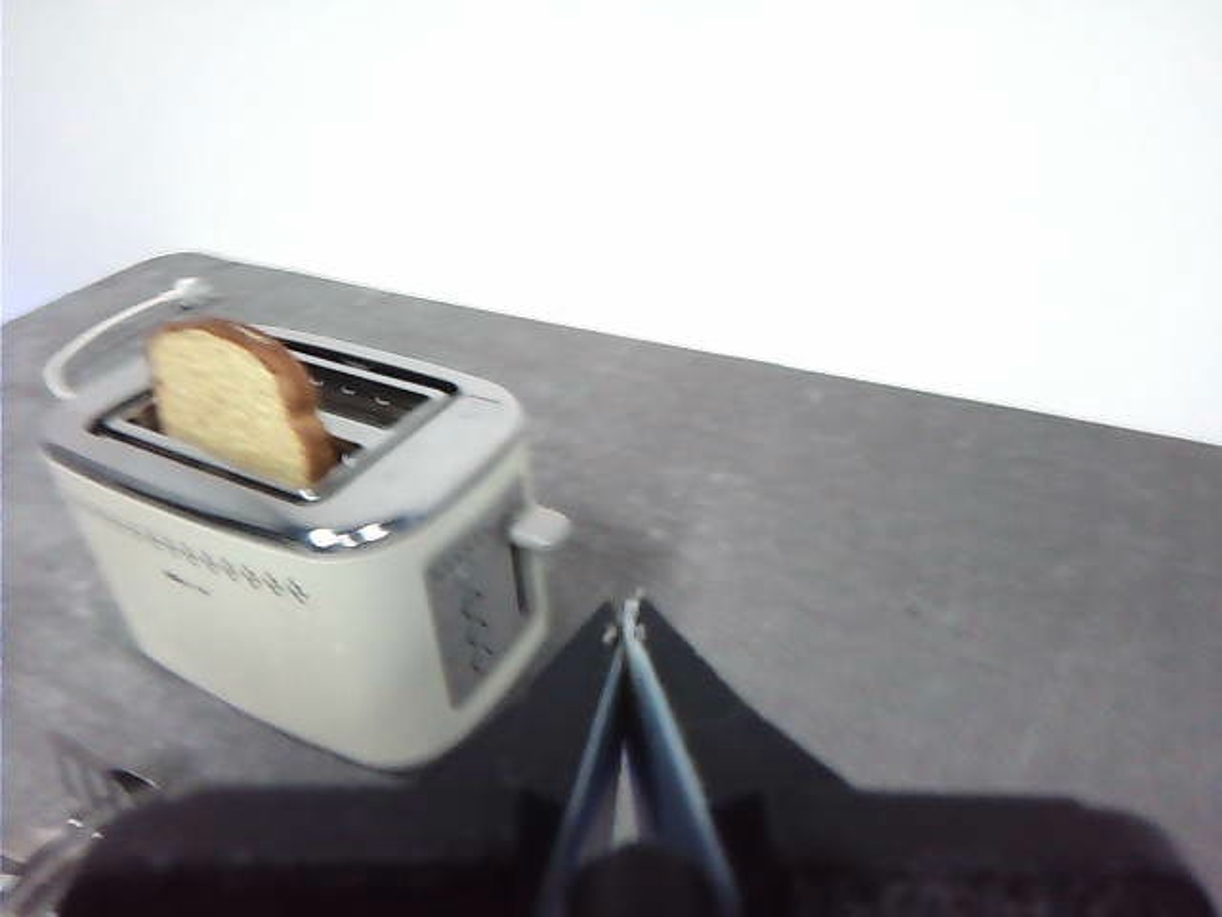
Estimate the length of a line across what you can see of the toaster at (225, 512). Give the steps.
True size ≈ 27.2 cm
Opposite edges: (49, 461), (547, 607)
Size in pixels = √((547 - 49)² + (607 - 461)²) = 519 px
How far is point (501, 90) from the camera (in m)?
0.809
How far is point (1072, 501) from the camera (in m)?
0.651
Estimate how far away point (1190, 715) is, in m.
0.491
